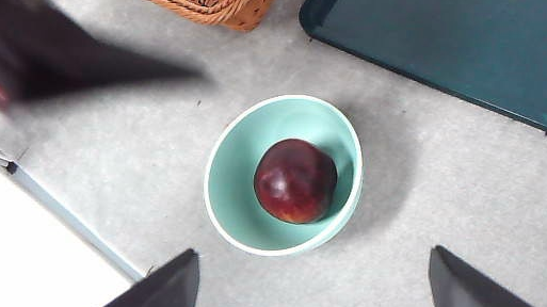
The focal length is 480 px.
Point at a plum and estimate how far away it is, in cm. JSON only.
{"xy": [295, 179], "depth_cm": 33.1}
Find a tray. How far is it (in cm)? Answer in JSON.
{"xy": [485, 12], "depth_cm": 39.0}
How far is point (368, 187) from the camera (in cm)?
37.1
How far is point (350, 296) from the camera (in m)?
0.34
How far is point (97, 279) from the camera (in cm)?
42.0
